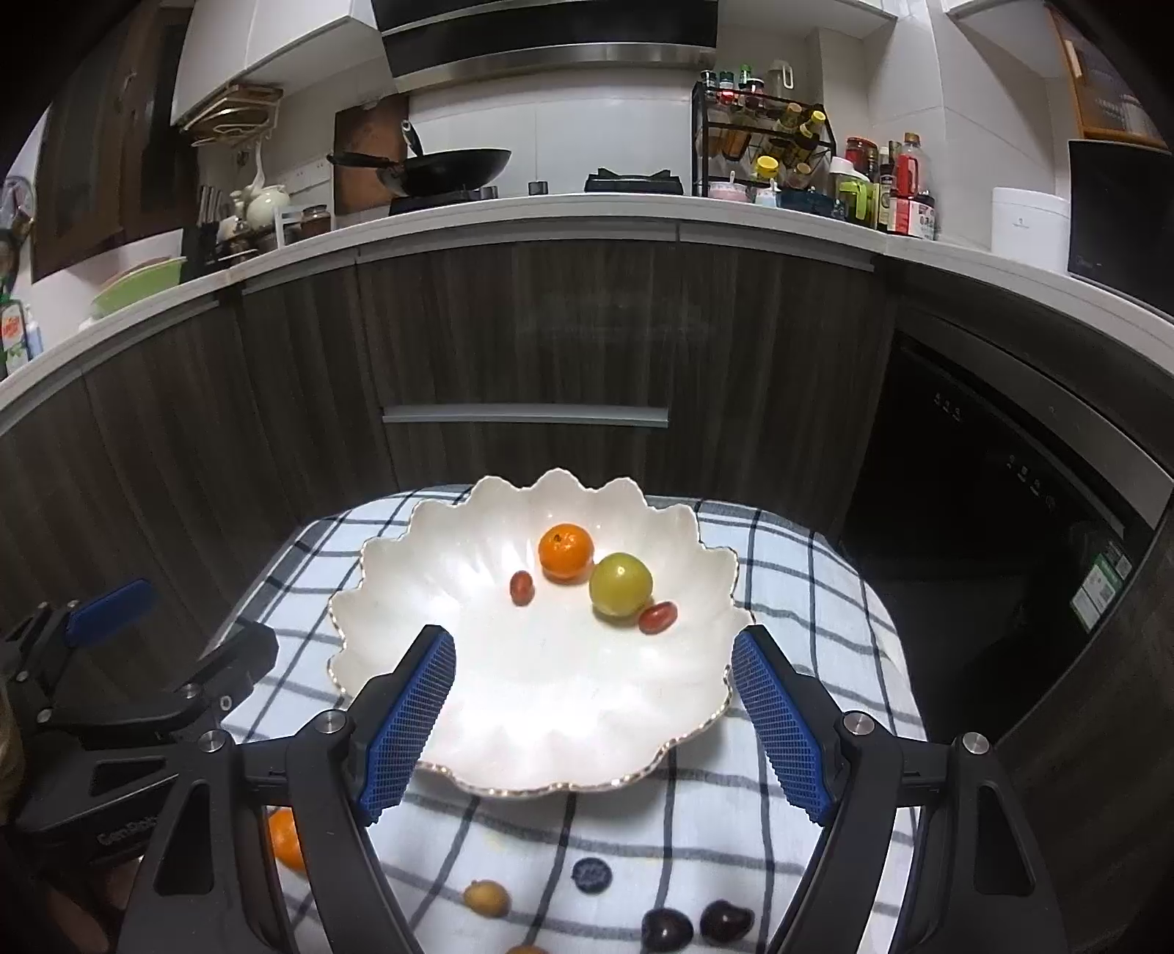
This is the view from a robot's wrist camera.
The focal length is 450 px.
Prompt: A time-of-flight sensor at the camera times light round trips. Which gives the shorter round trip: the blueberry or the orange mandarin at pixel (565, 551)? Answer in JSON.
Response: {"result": "the blueberry"}

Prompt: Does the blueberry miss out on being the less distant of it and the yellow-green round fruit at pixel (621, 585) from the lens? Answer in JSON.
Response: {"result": "no"}

